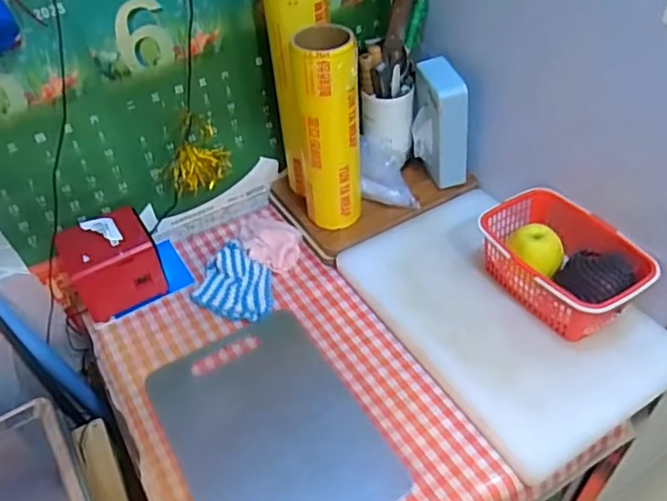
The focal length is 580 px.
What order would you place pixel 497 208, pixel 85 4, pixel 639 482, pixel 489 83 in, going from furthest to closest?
pixel 639 482
pixel 489 83
pixel 497 208
pixel 85 4

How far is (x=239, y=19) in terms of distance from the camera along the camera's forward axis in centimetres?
91.2

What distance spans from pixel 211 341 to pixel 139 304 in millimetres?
157

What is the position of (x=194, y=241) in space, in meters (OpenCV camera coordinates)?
(-0.252, -0.016, 1.061)

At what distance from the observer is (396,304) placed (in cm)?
93.8

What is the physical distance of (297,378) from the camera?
846 millimetres

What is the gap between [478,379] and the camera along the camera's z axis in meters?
0.80

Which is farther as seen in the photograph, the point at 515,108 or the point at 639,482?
the point at 639,482

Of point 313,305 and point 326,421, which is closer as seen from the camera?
point 326,421

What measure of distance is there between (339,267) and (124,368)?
37.9cm

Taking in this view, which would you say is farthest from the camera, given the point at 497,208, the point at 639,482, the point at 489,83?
the point at 639,482

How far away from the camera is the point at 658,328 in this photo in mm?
819

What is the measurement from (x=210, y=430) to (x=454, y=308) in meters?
0.40

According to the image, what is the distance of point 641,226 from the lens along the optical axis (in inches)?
32.64

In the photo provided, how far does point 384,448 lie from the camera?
2.462 feet

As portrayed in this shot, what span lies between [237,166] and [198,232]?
141mm

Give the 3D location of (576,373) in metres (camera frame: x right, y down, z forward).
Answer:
(0.324, 0.164, 0.775)

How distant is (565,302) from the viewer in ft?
2.49

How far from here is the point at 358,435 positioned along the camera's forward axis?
0.77 metres

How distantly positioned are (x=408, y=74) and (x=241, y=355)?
556 millimetres

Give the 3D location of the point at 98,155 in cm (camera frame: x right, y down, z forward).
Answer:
(-36.2, -14.7, 90.0)

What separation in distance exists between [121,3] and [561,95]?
0.65 meters

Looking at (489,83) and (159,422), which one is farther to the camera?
(489,83)
